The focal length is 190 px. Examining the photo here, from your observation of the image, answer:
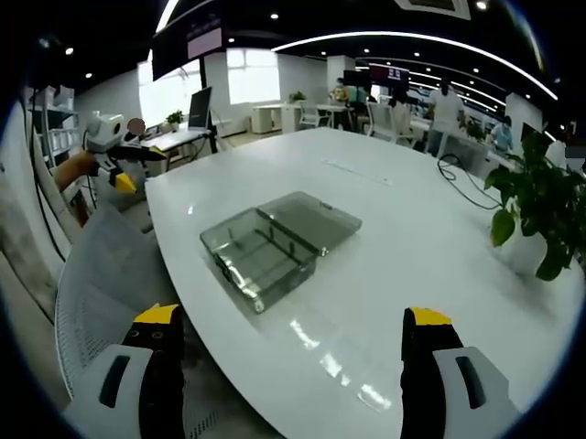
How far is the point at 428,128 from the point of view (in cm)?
183.9

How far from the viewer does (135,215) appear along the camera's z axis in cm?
112.0

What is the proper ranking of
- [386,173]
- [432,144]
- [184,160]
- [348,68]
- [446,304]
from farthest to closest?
[348,68], [184,160], [432,144], [386,173], [446,304]

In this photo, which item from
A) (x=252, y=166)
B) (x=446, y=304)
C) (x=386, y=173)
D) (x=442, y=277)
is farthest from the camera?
(x=252, y=166)

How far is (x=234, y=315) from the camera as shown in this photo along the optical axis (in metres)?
0.232

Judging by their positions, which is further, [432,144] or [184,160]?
[184,160]

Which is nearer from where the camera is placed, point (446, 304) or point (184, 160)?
point (446, 304)

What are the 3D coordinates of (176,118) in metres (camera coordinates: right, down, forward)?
(-1.939, -1.746, 2.430)

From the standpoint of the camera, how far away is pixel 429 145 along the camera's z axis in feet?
6.025

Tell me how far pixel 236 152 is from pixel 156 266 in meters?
0.655

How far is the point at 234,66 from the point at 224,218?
5169 mm

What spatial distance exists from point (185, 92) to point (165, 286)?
4.737 m

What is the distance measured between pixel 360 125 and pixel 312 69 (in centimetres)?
303.7

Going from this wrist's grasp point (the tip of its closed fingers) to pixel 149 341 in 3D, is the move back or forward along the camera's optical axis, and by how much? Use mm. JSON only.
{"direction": "back", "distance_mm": 68}

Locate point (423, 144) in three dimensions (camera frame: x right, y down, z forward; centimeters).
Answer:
(166.7, -101.3, 193.0)

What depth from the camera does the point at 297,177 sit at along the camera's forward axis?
55.7 centimetres

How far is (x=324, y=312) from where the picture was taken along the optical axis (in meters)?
0.235

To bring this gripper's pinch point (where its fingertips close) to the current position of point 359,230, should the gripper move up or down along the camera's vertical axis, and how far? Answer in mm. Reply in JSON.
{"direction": "up", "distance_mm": 50}

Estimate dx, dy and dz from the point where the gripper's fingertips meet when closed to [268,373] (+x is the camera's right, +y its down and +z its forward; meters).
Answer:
(-0.032, 0.108, 0.045)

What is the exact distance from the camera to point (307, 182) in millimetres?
530

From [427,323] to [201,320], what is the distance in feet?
0.850

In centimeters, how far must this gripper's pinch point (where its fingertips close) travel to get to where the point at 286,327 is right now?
11.7

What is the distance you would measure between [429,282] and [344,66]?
5911 millimetres

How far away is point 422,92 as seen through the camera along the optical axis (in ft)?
12.977

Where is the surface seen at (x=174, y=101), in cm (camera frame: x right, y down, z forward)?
(-265.9, -274.5, 307.5)

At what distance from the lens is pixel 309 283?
273 mm

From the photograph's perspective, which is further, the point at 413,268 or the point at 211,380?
the point at 413,268
